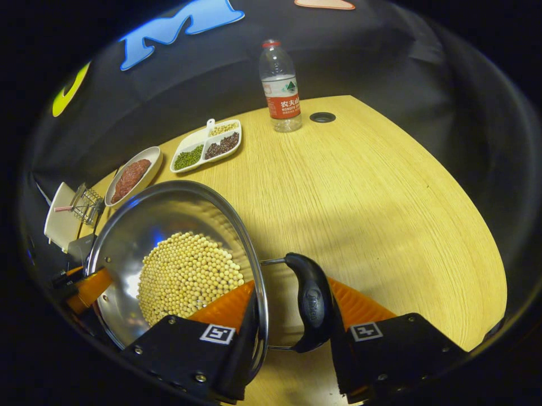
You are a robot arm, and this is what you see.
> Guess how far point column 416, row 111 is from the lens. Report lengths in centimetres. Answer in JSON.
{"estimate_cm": 42.3}
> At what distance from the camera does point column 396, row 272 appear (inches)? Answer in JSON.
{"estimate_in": 5.1}
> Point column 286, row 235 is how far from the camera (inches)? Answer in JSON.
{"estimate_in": 7.3}
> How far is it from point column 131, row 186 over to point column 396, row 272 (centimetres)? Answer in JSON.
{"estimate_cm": 50.8}
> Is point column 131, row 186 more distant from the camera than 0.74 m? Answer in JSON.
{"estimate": false}
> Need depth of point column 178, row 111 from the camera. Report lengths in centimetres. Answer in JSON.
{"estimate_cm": 41.9}
